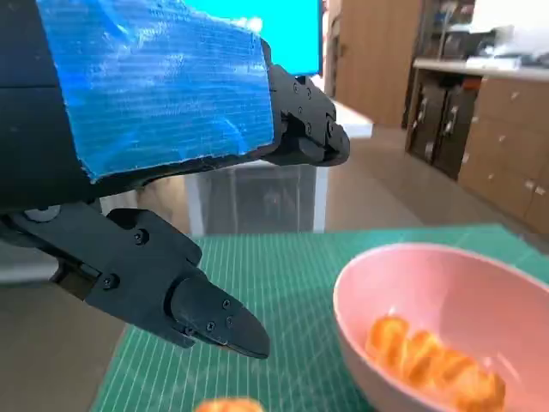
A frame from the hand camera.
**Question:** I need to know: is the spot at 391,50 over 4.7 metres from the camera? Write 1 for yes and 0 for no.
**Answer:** 0

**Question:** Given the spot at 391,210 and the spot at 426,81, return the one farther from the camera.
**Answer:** The spot at 426,81.

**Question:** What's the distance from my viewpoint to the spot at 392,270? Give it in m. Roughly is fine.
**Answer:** 0.4 metres.

